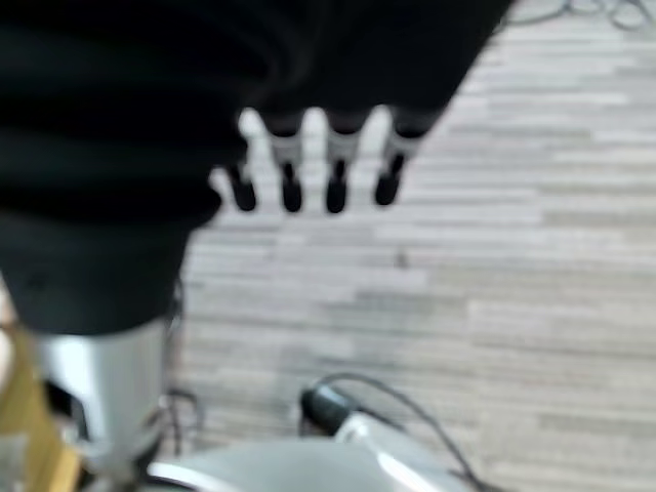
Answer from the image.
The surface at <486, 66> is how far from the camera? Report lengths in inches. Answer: 28.9
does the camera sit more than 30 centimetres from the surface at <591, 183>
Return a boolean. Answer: true
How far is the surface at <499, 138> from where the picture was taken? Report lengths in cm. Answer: 63.9
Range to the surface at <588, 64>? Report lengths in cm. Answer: 69.5
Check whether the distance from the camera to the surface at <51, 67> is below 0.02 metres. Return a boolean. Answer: false
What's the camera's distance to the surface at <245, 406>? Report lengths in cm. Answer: 49.6
